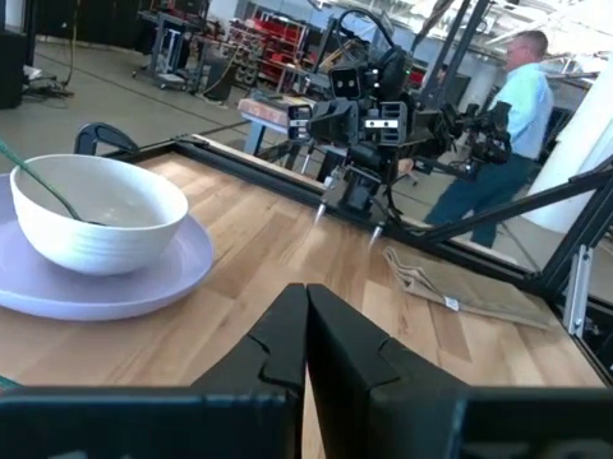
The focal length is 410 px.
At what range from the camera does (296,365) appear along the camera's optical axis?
64 millimetres

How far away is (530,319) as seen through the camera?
0.620 meters

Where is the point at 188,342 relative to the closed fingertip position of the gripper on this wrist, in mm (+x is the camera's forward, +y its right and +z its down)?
(231, -101, 75)

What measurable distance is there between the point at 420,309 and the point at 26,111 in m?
3.494

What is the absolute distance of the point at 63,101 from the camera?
3.477 m

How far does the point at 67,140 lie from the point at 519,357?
304.7cm

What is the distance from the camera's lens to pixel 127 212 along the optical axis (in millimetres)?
408

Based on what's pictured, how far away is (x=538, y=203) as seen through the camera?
70.0cm

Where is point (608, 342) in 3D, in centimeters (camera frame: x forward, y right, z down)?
(74.0, 51.4, 19.3)

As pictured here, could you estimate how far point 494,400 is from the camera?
0.119 feet

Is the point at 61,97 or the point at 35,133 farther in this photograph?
the point at 61,97

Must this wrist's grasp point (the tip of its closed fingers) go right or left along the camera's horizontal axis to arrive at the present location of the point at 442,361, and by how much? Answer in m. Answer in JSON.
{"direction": "right", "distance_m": 0.143}

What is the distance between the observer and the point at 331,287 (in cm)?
51.6

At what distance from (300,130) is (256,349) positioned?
2.021 feet

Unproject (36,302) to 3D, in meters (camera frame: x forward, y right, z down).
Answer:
(0.276, -0.191, 0.052)

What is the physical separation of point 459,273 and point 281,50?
4407 millimetres

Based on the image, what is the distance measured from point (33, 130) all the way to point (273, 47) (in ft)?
8.996

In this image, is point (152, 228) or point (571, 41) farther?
point (571, 41)

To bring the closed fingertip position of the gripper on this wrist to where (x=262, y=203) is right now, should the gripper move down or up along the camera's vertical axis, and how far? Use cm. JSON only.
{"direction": "up", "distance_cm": 6.4}

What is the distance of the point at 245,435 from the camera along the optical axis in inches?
1.39

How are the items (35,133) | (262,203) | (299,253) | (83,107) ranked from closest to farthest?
(299,253), (262,203), (35,133), (83,107)

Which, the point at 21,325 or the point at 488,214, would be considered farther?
the point at 488,214

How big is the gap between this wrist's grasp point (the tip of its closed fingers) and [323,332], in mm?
26

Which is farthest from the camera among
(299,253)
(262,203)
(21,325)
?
(262,203)

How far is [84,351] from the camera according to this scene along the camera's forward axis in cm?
29.3

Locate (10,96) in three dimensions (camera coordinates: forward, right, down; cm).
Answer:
(288.7, -219.1, -99.1)
